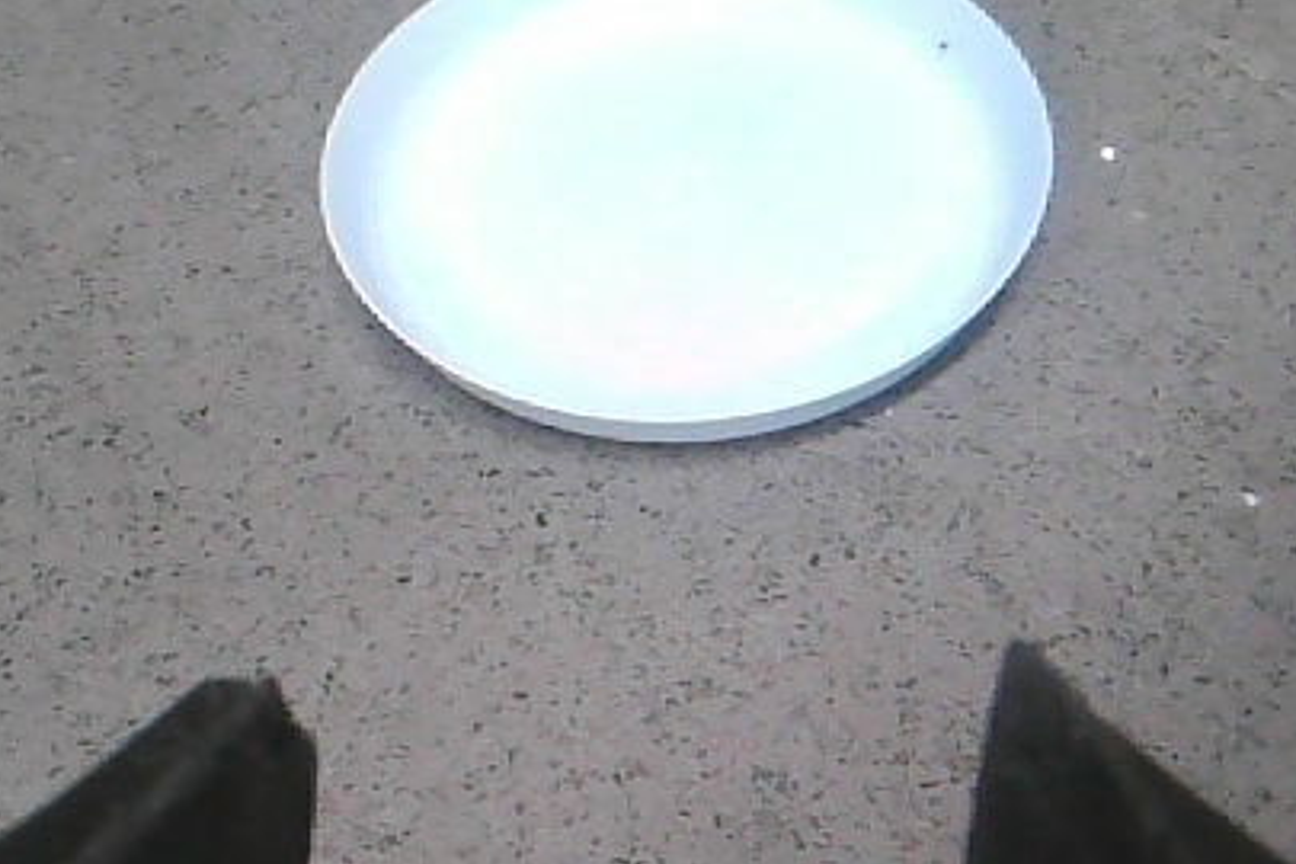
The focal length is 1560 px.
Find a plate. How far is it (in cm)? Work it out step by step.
Position in the image: (686, 174)
Edges: (321, 182), (1051, 182)
Span in pixels = 1051 - 321 = 730 px
Actual span ≈ 18.3 cm
Depth = focal length × actual span / span in pixels = 1560 × 18.3 / 730 = 39.1 cm
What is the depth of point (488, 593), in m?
0.34
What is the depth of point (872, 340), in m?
0.37
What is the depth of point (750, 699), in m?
0.32
